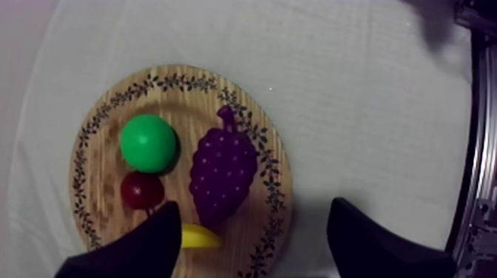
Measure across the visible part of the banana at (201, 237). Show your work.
Real size ≈ 2.6 cm
Edges: (201, 226), (201, 248)
Size in the image = 248 − 226 = 22 px
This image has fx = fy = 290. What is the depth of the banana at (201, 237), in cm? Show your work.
Depth = focal length × real size ÷ size in the image = 290 × 2.6 ÷ 22 = 34.3 cm
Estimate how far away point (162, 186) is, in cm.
34.8
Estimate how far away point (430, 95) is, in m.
0.297
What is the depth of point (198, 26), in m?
0.366
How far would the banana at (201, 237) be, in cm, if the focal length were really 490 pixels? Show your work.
Depth = focal length × real size ÷ size in the image = 490 × 2.6 ÷ 22 = 57.9 cm
